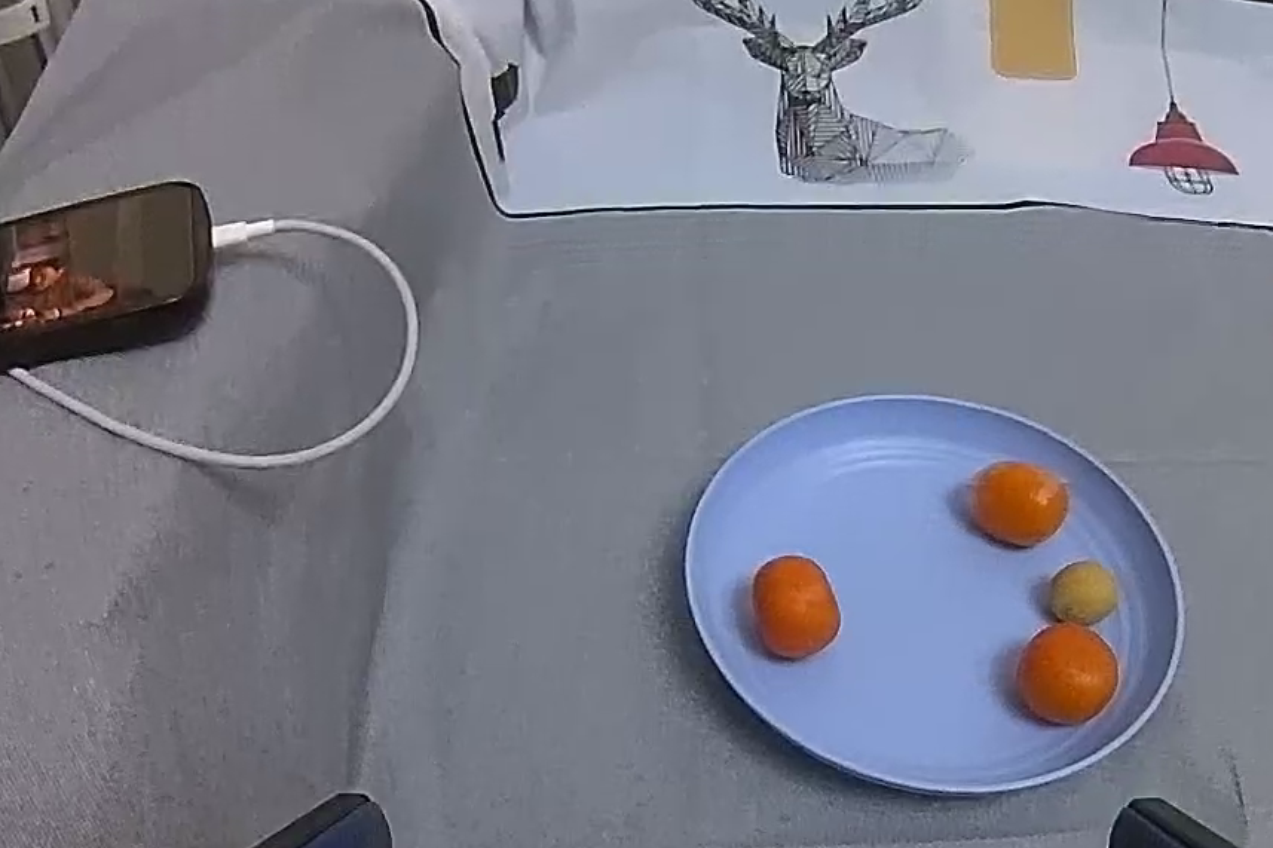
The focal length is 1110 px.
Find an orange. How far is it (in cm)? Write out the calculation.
Position in the image: (1067, 677)
Edge pixels: (1027, 708), (1103, 642)
Size in the image = sqrt((1103 - 1027)^2 + (708 - 642)^2) = 101 px
Physical size: about 3.7 cm
Depth = focal length * physical size / size in the image = 1110 * 3.7 / 101 = 40.7 cm
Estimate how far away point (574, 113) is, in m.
0.650
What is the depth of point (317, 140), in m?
0.401
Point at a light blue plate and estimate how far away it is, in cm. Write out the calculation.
Position in the image: (851, 483)
Edge pixels: (689, 534), (1178, 656)
Size in the image = sqrt((1178 - 689)^2 + (656 - 534)^2) = 504 px
Physical size: about 19.6 cm
Depth = focal length * physical size / size in the image = 1110 * 19.6 / 504 = 43.2 cm
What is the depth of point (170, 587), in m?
0.277
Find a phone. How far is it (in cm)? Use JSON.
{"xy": [118, 269], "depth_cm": 30.3}
